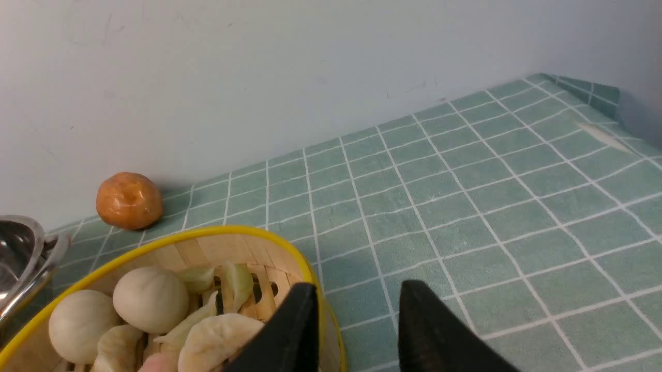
Pixel 237,150 has a depth from the camera of 22.8 in.
Along the camera's viewing axis, pixel 620,34 is 22.8 in out.
Pixel 596,184 has a depth from the camera of 15.2 in.
The camera is separated from pixel 296,232 by 17.4 in.
Of pixel 614,192 and pixel 31,344, nearest the camera position is pixel 31,344.
Looking through the camera, pixel 553,195 is about 15.3 in away.
